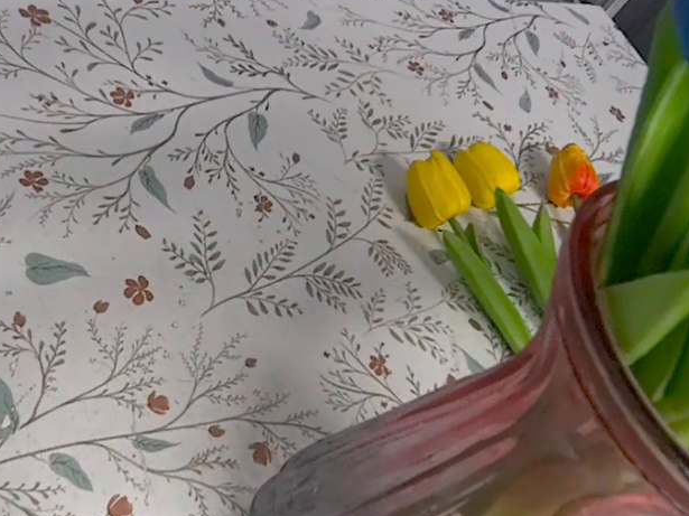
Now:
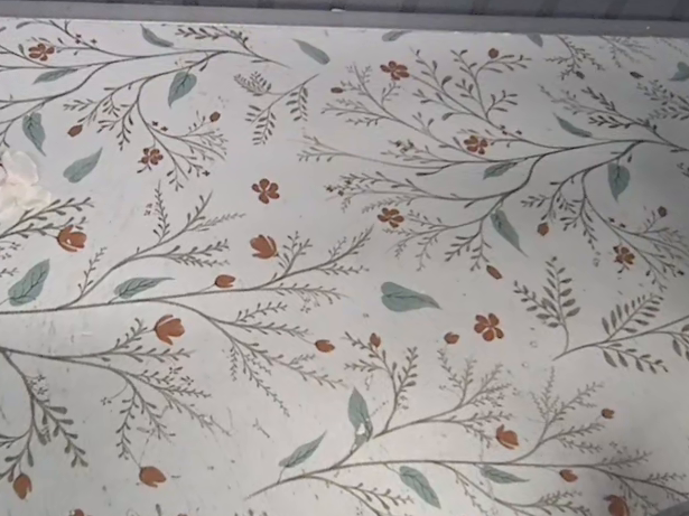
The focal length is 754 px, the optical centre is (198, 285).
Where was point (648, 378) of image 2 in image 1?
[285, 322]
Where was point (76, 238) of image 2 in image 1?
out of view
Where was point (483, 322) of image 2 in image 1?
[133, 286]
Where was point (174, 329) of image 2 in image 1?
out of view
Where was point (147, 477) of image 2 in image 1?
out of view
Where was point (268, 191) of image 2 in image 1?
out of view
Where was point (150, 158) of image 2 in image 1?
out of view
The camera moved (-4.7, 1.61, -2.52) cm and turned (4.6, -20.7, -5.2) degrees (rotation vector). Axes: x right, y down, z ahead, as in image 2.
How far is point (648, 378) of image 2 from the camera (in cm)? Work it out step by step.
In image 1: (285, 322)
Lens distortion: small
Corrected for the turn = (285, 322) rotated by (-4.6, 20.7, 5.2) degrees = (581, 414)
Parallax in x = 581 - 648 = -67 px
Pixels from centre = 581 - 198 = 383 px
Depth = (focal length * move right - pixels from centre * move ahead) / parallax = (754 * (-4.7) - 383 * (-2.52)) / (-67) = (-3543.8 - (-965.16)) / (-67) = -2578.64 / (-67) = 38.5 cm
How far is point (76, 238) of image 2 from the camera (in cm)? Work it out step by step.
In image 1: out of view, so can't triangulate
Depth: about 40.9 cm
